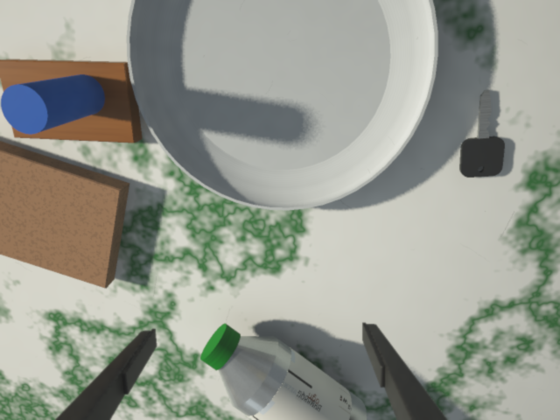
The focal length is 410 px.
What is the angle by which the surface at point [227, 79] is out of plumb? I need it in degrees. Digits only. 90
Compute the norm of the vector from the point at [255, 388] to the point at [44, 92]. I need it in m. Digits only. 0.216
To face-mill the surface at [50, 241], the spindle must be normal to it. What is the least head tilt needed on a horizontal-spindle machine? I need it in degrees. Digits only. 90
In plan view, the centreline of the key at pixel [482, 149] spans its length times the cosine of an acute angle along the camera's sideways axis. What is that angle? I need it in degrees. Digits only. 84
